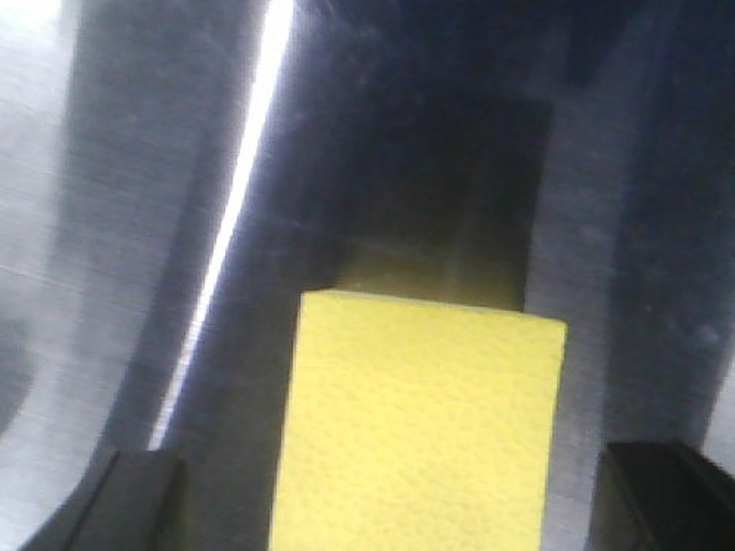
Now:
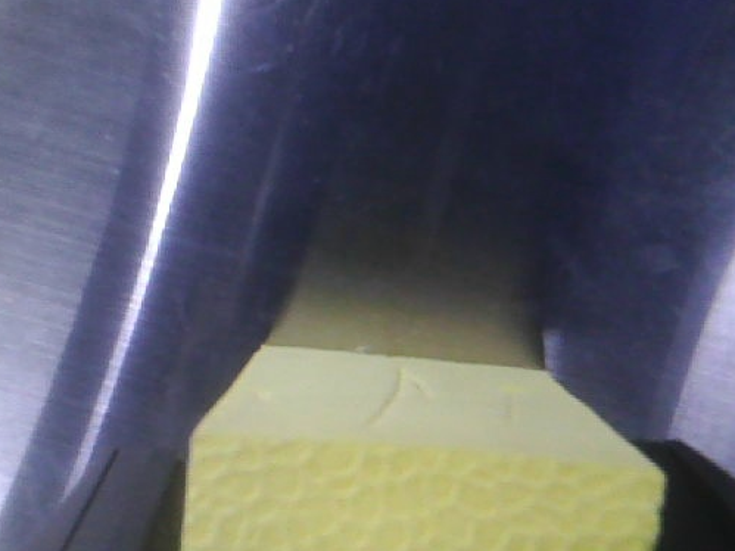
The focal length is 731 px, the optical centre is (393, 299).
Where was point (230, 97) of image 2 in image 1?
[305, 123]
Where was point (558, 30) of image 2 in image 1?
[524, 79]
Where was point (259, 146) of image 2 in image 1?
[323, 154]
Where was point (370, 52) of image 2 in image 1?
[398, 93]
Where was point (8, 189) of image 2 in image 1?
[159, 180]
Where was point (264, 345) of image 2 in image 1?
[322, 289]
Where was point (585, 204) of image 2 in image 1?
[544, 195]
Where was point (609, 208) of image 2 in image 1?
[560, 198]
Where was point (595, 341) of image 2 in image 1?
[552, 289]
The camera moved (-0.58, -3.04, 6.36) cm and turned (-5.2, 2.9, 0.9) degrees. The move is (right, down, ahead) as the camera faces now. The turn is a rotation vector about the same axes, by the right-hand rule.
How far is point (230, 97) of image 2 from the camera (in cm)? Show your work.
In image 1: (305, 123)
Lens distortion: small
With the camera's turn undone = (305, 123) rotated by (5.2, -2.9, -0.9) degrees = (261, 51)
Parallax in y = 51 - 97 = -46 px
Pixels from centre = 51 - 299 = -248 px
Depth = (focal length · move down - pixels from centre · move ahead) / parallax = (731 · (-3.04) - (-248) · 6.36) / (-46) = (-2222.24 - (-1577.28)) / (-46) = -644.96 / (-46) = 14.0 cm
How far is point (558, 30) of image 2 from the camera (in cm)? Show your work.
In image 1: (524, 79)
Lens distortion: small
With the camera's turn undone = (524, 79) rotated by (5.2, -2.9, -0.9) degrees = (486, 5)
Parallax in x = 486 - 558 = -72 px
Pixels from centre = 486 - 393 = 93 px
Depth = (focal length · move right - pixels from centre · move ahead) / parallax = (731 · (-0.58) - 93 · 6.36) / (-72) = (-423.98 - 591.48) / (-72) = -1015.46 / (-72) = 14.1 cm
